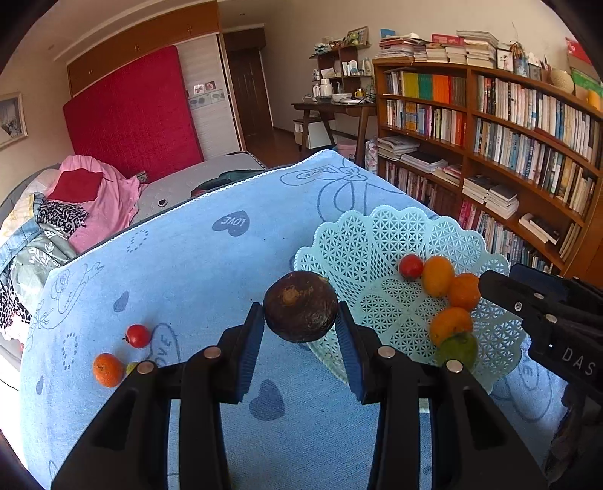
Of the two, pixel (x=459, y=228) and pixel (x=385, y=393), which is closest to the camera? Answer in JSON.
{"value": "pixel (x=385, y=393)"}
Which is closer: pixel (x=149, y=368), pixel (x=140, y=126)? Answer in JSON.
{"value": "pixel (x=149, y=368)"}
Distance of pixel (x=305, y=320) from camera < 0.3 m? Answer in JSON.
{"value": true}
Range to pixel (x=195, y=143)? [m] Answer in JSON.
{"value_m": 2.547}
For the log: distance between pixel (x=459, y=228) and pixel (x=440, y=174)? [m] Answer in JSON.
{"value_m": 1.377}
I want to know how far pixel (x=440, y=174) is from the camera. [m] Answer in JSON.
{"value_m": 1.272}
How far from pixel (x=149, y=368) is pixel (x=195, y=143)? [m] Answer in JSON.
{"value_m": 3.127}
